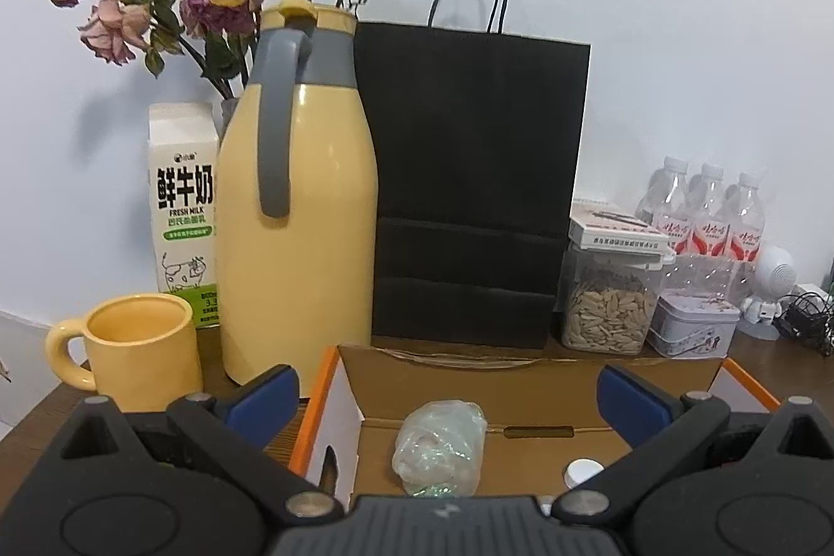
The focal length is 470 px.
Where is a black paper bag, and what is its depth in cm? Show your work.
Pixel: (474, 118)
Edges: (444, 340), (473, 32)
Apparent size = √((473 − 444)² + (340 − 32)²) = 309 px
Actual size ≈ 32.2 cm
Depth = focal length × actual size ÷ apparent size = 470 × 32.2 ÷ 309 = 49.0 cm
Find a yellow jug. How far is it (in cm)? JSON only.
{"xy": [282, 152], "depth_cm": 27.4}
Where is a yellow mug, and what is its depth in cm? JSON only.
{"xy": [146, 350], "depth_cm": 27.0}
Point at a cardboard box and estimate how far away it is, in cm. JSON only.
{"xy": [540, 407], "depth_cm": 34.5}
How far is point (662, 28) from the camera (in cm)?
51.5
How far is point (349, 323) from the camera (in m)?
0.372
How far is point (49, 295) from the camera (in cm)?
60.7
